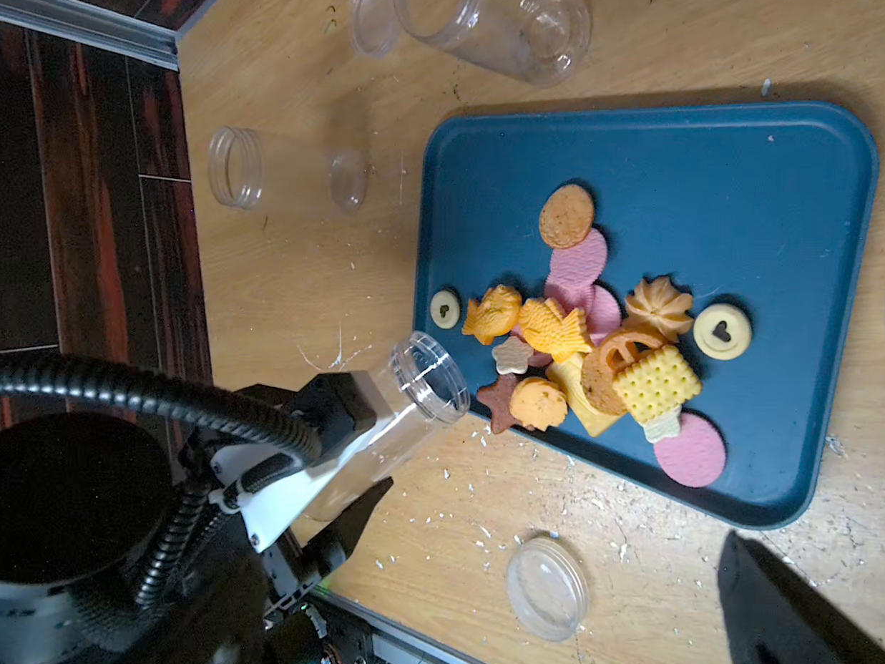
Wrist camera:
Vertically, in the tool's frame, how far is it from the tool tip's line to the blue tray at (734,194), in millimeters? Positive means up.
14

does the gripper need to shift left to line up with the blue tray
no

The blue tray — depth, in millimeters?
274

